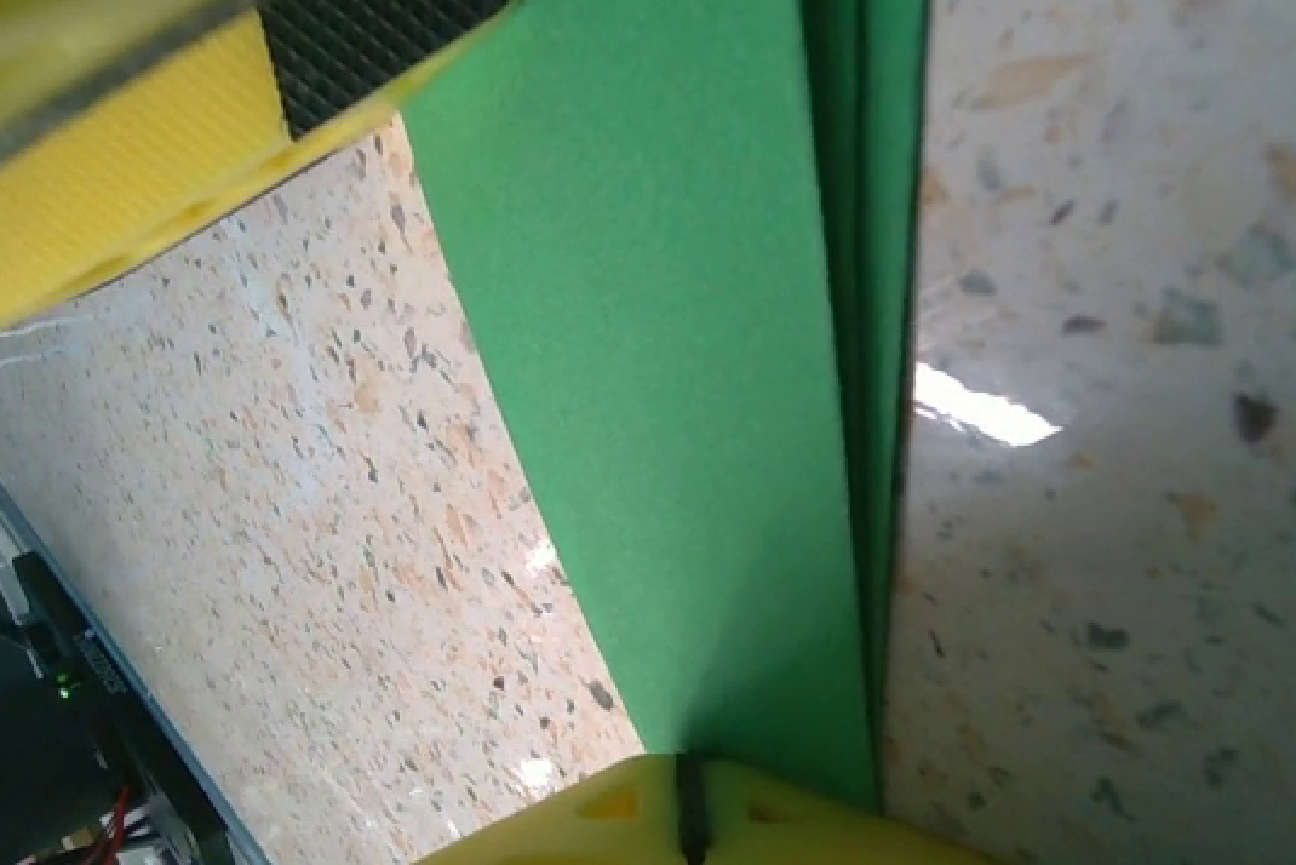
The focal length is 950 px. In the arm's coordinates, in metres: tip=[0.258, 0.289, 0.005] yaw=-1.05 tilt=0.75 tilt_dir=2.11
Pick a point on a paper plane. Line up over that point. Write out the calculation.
Paper plane: at (662, 304)
Spot straight below the gripper: (715, 800)
Offset right in the image ~ -0.002 m
Offset up in the image ~ 0.052 m
Image right, in the arm's axes = (cos(yaw), sin(yaw)) = (cos(-1.05), sin(-1.05)) = (0.498, -0.867)
Image up, in the arm's axes = (-sin(yaw), cos(yaw)) = (0.867, 0.498)
Move = offset right * image right + offset up * image up = -0.002 * (0.498, -0.867) + 0.052 * (0.867, 0.498) = (0.044, 0.028) m
New position = tip + move = (0.258, 0.289) + (0.044, 0.028) = (0.302, 0.317) m
Distance to move = sqrt(0.044**2 + 0.028**2) = 0.052 m
Lined up to begin with (within 0.02 m)? 0.052 >= 0.02, so no
